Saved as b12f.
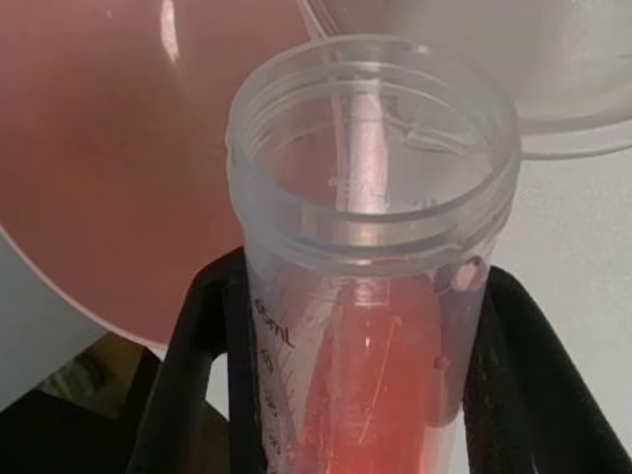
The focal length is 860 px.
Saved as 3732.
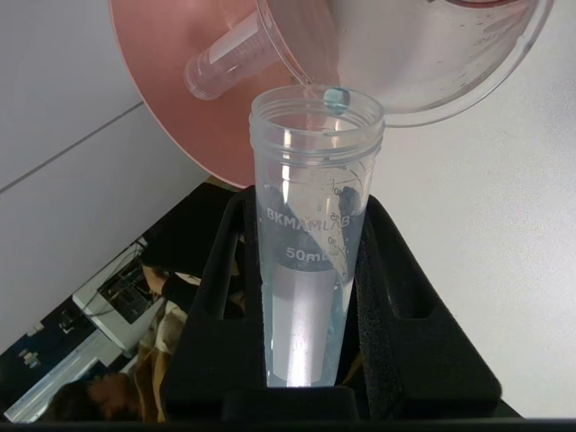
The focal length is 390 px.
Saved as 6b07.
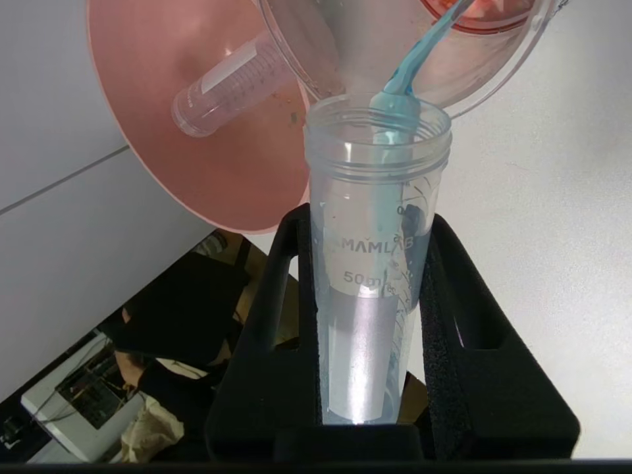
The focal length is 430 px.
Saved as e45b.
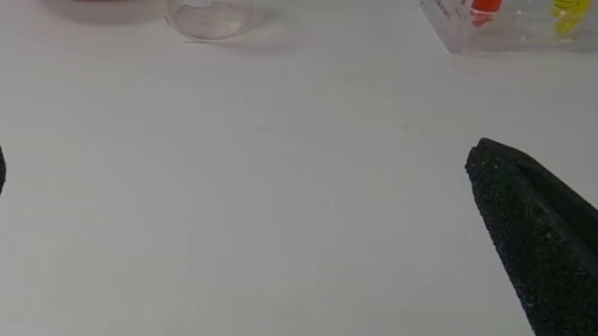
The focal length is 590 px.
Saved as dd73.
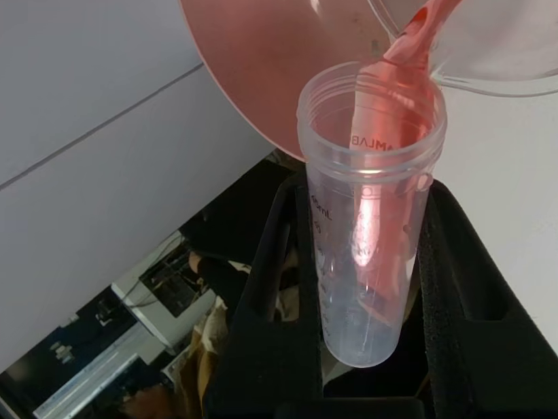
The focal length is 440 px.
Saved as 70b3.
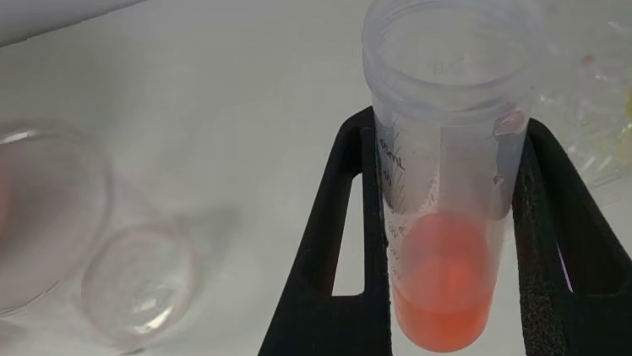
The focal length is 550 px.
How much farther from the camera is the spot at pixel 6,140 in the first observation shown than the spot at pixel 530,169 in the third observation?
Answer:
5.8 cm
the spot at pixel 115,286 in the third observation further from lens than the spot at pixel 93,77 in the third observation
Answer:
yes
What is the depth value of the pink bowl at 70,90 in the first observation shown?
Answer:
28.5 cm
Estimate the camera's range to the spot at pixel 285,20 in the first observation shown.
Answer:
26.3 cm
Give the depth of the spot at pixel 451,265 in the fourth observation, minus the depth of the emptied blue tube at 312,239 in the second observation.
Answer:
24.3 cm
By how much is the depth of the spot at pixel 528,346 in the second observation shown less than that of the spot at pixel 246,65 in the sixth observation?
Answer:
8.0 cm
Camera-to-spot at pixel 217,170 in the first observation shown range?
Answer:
29.6 cm
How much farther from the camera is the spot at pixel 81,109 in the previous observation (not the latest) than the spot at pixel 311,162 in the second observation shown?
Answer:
26.7 cm
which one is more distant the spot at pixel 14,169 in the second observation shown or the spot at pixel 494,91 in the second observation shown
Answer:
the spot at pixel 14,169 in the second observation shown
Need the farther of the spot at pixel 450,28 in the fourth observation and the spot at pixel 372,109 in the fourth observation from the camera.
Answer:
the spot at pixel 450,28 in the fourth observation
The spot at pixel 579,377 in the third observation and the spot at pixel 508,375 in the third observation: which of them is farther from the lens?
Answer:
the spot at pixel 579,377 in the third observation
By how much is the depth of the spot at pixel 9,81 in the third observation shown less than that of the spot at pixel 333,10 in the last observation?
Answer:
11.8 cm
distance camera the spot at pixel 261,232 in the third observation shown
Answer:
23.9 cm
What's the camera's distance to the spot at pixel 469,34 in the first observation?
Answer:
25.2 cm
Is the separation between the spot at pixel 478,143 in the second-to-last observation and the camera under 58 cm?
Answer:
yes
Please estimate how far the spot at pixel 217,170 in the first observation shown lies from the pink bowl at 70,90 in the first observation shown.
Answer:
5.5 cm
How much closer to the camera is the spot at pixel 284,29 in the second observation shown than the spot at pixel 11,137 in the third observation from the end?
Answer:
22.2 cm
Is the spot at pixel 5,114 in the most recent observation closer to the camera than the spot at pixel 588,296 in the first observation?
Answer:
no
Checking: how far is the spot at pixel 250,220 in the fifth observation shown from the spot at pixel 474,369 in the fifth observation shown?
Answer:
114.5 cm
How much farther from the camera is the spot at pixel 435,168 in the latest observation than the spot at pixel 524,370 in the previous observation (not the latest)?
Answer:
4.0 cm
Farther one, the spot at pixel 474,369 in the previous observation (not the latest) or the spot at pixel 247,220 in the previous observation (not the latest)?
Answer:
the spot at pixel 247,220 in the previous observation (not the latest)
